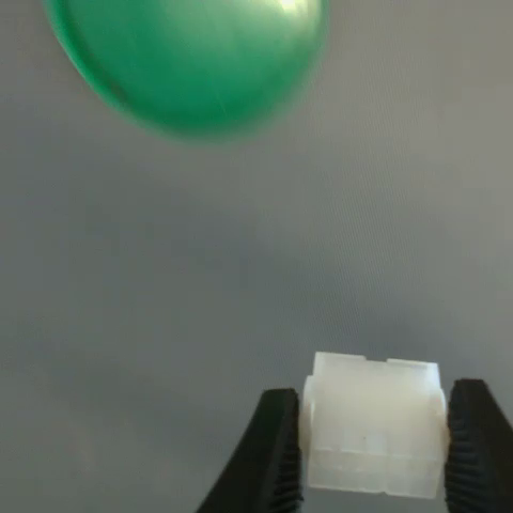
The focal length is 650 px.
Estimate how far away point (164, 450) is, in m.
0.266
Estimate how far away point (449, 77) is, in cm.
21.9
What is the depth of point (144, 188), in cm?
23.3
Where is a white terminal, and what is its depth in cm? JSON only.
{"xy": [374, 437], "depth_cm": 11.6}
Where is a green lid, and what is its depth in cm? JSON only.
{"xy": [200, 66], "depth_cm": 21.7}
